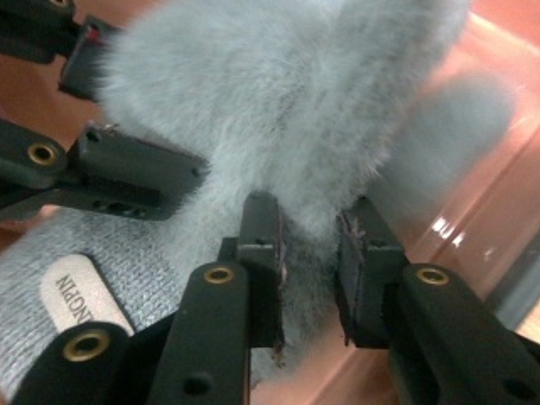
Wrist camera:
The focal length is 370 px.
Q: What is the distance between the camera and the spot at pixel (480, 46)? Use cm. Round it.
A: 18
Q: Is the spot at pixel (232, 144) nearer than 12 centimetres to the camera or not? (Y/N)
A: Y
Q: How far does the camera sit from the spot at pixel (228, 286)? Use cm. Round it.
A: 6
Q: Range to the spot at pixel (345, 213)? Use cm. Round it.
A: 9
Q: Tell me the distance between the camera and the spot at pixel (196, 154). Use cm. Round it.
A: 10
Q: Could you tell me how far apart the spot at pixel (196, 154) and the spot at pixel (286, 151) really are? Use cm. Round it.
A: 2
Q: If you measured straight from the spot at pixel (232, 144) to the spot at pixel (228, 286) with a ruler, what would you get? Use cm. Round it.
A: 4
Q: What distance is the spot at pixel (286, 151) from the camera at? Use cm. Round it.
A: 9
